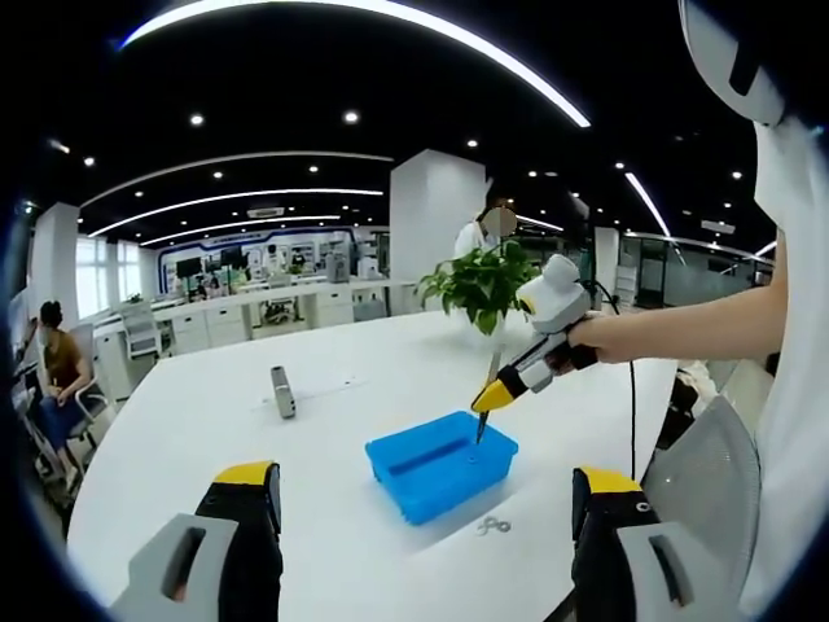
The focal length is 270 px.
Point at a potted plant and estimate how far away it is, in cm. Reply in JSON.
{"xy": [479, 284], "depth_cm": 71.7}
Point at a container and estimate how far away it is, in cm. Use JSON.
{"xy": [430, 465], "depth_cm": 35.5}
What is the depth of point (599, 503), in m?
0.07
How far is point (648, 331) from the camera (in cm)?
22.4
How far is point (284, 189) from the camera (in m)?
3.70
